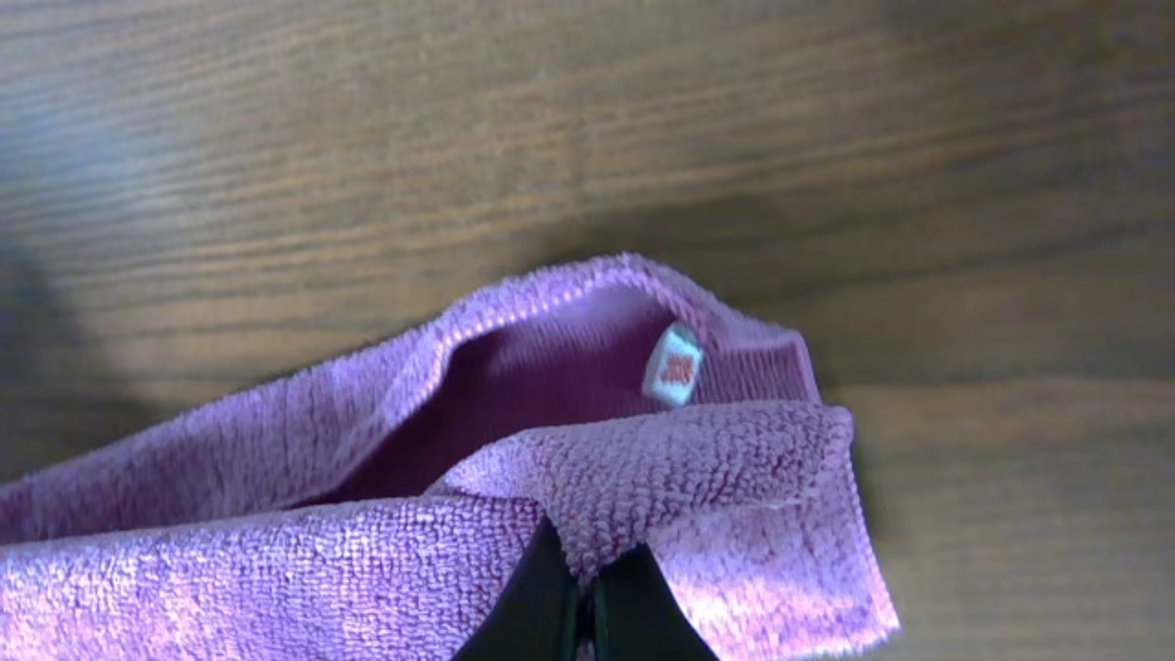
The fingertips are seventy-three millimetres off the table.
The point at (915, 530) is zero millimetres above the table.
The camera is one hundred sixty-nine millimetres above the table.
